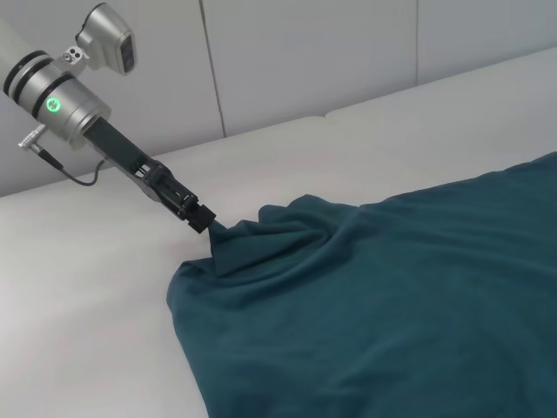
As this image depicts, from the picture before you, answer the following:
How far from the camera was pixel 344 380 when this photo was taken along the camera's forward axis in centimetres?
38.2

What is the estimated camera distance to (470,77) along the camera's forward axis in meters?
0.98

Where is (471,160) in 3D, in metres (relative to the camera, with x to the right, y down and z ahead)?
(0.240, -0.064, 0.680)

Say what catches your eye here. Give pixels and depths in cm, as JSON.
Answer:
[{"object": "bunched sleeve cloth", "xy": [253, 240], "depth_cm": 54.1}, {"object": "panelled wall", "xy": [305, 62], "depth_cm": 87.6}]

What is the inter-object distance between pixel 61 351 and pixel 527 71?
0.90 metres

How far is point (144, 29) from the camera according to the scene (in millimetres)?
752

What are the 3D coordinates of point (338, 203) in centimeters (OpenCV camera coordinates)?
(6.4, -0.8, 60.8)

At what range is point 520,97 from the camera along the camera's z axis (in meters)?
0.86

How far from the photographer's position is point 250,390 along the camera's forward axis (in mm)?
375

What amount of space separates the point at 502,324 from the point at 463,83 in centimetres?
65.2

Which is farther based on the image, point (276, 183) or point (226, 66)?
point (226, 66)

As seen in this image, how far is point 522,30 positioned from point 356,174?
1.920ft

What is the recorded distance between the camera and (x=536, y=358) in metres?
0.38

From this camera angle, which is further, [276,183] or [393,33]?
[393,33]

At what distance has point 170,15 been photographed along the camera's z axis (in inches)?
29.79

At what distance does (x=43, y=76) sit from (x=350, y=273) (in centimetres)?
33.0

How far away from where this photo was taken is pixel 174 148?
853 millimetres

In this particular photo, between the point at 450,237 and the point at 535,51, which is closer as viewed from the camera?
the point at 450,237
